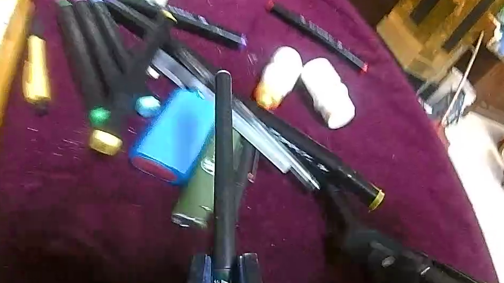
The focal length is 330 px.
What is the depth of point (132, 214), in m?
0.18
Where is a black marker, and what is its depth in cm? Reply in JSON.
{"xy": [276, 9], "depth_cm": 36.9}
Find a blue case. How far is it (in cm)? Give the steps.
Location: (169, 149)
Opposite edges: (151, 122), (203, 148)
Size in pixels = √((203 - 151)² + (148 - 122)²) = 58 px
True size ≈ 3.7 cm
Distance from the camera = focal length × true size / size in pixels = 330 × 3.7 / 58 = 21.1 cm
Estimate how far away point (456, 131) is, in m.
2.18
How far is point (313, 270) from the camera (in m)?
0.21
